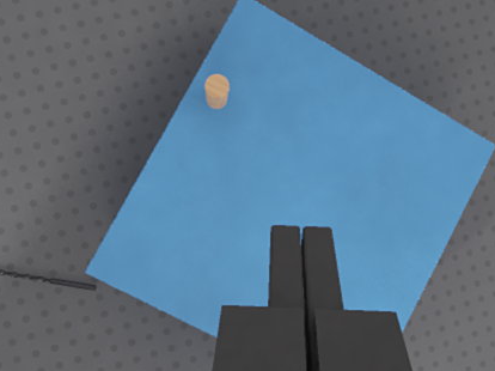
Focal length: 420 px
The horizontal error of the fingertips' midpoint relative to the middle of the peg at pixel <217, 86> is 62 mm.
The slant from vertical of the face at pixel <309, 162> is 90 degrees.
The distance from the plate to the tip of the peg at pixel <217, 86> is 31 mm.
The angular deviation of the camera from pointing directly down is 5 degrees.
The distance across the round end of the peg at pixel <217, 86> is 10 mm.
